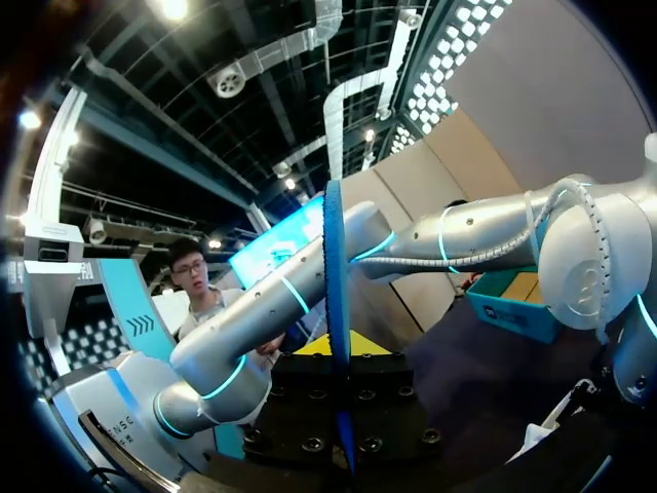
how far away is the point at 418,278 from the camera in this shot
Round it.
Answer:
208 cm.
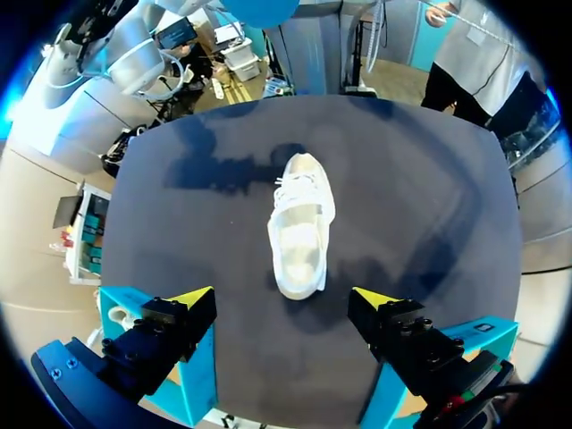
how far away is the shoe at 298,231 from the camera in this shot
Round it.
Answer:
30 cm.
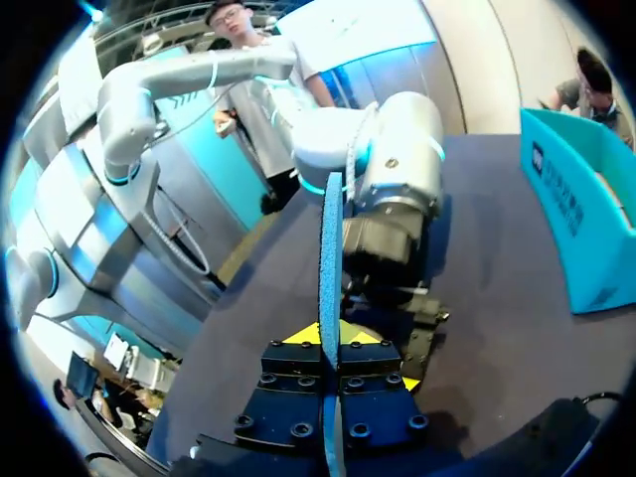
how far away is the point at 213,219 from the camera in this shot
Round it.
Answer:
210 cm.
